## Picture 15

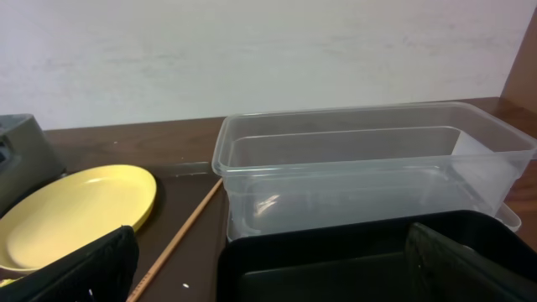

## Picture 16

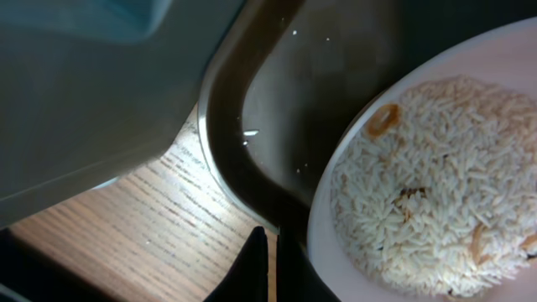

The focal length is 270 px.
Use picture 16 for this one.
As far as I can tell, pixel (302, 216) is 12.6 centimeters from the camera.
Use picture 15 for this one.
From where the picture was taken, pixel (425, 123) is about 36.0 centimeters away.
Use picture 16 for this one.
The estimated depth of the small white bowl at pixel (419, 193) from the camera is 10.5 centimeters.
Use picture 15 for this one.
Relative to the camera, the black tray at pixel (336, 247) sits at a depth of 26.8 centimeters.
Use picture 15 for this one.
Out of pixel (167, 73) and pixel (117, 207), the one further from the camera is pixel (167, 73).
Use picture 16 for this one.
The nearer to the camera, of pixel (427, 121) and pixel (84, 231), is pixel (427, 121).
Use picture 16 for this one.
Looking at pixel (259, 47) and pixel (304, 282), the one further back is pixel (259, 47).
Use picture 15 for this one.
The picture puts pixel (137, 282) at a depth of 26.5 centimeters.
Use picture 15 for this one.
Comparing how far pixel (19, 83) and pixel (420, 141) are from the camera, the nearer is pixel (420, 141).
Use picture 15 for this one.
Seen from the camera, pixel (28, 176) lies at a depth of 39.6 centimeters.
